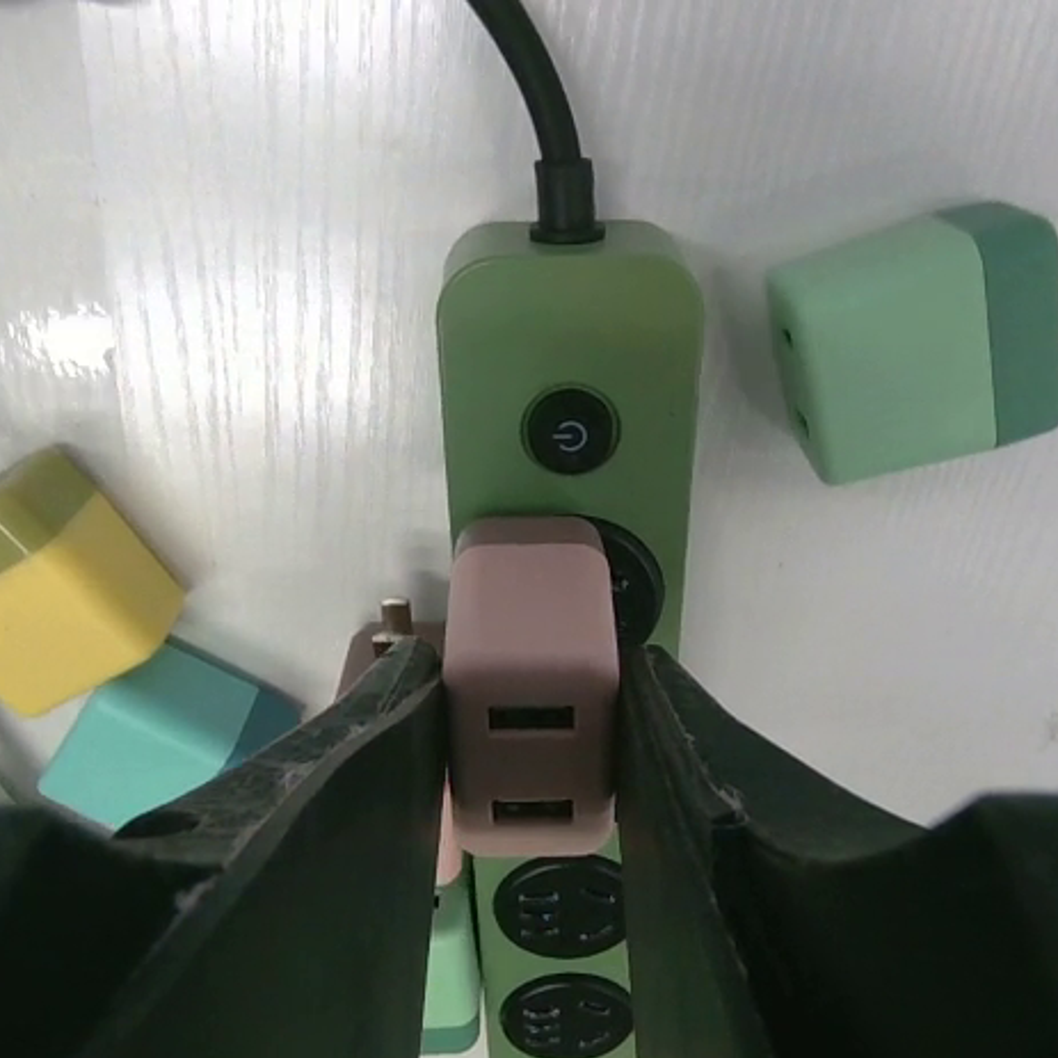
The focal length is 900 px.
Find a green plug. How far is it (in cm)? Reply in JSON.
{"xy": [922, 332], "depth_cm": 15.5}
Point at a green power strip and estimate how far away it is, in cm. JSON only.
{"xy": [570, 343], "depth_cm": 15.1}
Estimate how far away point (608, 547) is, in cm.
16.7
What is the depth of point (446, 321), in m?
0.149
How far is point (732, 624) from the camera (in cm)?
21.5
